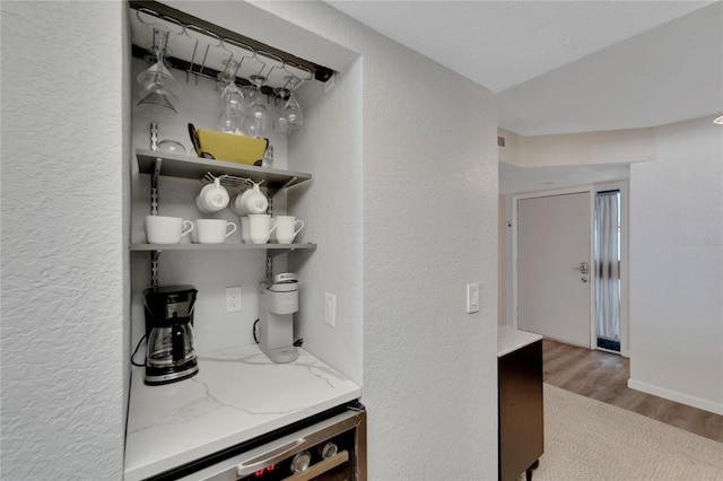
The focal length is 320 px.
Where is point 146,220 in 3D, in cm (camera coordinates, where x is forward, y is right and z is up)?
(103, -70, 6)

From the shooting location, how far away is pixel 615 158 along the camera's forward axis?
9.65 feet

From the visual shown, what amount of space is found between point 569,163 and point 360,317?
3012mm

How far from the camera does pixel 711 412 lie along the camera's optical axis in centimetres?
254

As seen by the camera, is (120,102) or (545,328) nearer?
(120,102)

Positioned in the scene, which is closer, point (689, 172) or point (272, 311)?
point (272, 311)

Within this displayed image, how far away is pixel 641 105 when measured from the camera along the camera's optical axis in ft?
7.36

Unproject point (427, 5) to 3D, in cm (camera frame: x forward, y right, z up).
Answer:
(101, 21, 76)

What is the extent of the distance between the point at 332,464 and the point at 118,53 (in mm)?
1213

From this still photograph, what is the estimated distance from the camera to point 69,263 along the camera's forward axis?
634 millimetres

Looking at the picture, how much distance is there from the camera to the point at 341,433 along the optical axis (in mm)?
1010

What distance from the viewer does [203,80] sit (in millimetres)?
1359

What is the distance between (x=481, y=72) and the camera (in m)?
1.40

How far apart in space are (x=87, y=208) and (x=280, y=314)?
812 millimetres

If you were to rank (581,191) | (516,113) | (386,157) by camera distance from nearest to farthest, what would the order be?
(386,157), (516,113), (581,191)

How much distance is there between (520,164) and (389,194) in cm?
247

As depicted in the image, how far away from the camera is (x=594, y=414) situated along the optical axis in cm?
254

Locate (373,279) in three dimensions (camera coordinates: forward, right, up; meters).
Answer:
(1.12, 0.04, -0.14)

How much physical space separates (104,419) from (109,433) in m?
0.03

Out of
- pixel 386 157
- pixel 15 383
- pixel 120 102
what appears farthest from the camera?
pixel 386 157

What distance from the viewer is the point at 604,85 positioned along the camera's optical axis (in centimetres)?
194

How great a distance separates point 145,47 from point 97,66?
63 cm

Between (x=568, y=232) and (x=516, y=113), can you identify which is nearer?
(x=516, y=113)
